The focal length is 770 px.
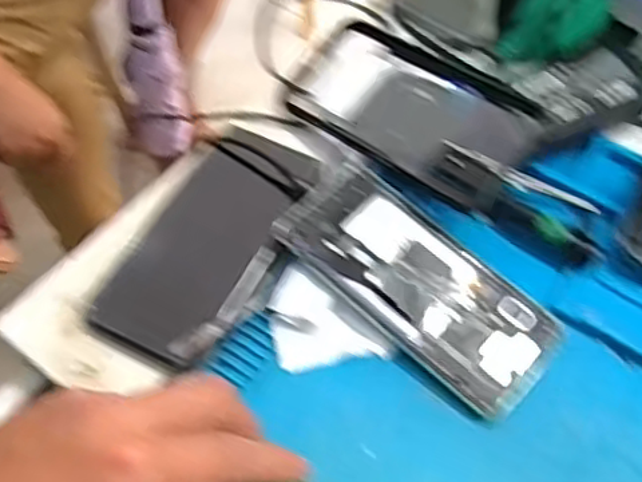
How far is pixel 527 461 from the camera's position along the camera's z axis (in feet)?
1.269

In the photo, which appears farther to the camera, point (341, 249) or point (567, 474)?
point (341, 249)

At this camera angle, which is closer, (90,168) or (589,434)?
(589,434)

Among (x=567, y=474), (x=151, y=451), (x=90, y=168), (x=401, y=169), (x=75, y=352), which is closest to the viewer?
(x=151, y=451)

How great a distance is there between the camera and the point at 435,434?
0.393m

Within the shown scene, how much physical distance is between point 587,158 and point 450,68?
0.106m

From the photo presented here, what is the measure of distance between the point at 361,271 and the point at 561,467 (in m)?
0.146

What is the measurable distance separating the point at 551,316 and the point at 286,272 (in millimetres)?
150

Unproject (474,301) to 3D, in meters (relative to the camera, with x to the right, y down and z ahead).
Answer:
(0.086, 0.034, 0.428)

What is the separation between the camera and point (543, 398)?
1.319 ft

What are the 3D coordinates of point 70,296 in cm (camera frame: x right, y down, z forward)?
(-13.9, 3.1, 42.7)

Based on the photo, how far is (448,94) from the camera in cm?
48.7

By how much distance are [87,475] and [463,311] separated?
0.233 metres

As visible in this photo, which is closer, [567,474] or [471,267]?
[567,474]

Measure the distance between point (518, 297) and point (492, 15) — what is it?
8.50 inches

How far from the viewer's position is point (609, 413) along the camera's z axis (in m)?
0.399

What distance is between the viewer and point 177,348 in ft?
1.329

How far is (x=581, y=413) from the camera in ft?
1.309

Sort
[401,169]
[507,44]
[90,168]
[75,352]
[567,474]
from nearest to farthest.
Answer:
1. [567,474]
2. [75,352]
3. [401,169]
4. [507,44]
5. [90,168]

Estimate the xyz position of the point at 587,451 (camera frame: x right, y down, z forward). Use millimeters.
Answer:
(136, 107, 389)

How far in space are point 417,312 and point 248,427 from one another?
0.437 feet

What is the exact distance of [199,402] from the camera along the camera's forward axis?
304mm

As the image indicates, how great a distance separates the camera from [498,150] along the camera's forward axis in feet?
1.488
